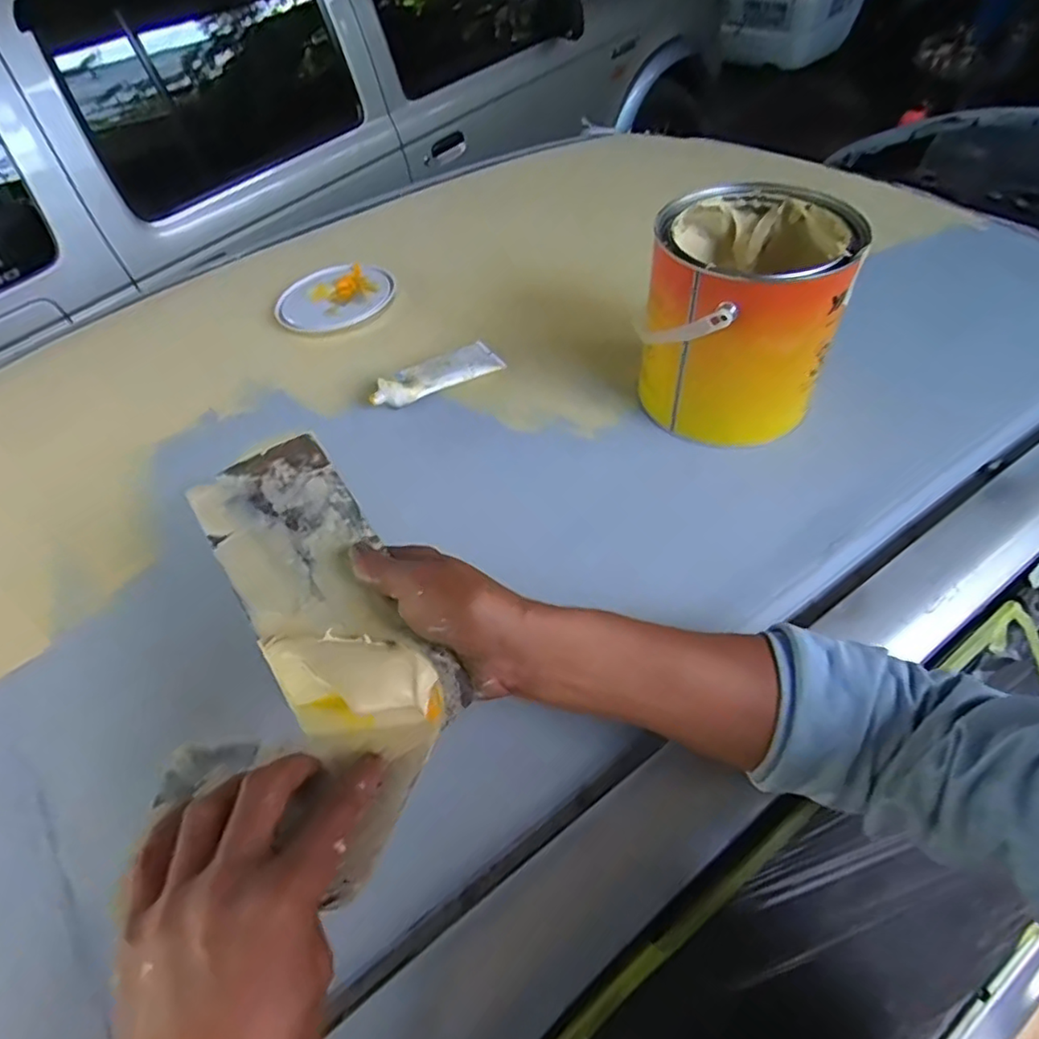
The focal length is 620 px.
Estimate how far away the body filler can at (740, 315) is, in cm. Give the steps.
Edges: (753, 183), (753, 445)
Physical span ≈ 22.6 cm
Apparent span = 445 - 183 = 262 px
Depth = focal length × physical span / apparent span = 620 × 22.6 / 262 = 53.5 cm
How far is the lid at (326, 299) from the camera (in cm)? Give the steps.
Edges: (273, 314), (395, 284)
Physical span ≈ 15.6 cm
Apparent span = √((395 - 273)² + (314 - 284)²) = 126 px
Depth = focal length × physical span / apparent span = 620 × 15.6 / 126 = 76.8 cm
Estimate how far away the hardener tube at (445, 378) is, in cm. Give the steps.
Edges: (369, 400), (495, 353)
Physical span ≈ 13.9 cm
Apparent span = √((495 - 369)² + (400 - 353)²) = 134 px
Depth = focal length × physical span / apparent span = 620 × 13.9 / 134 = 64.3 cm
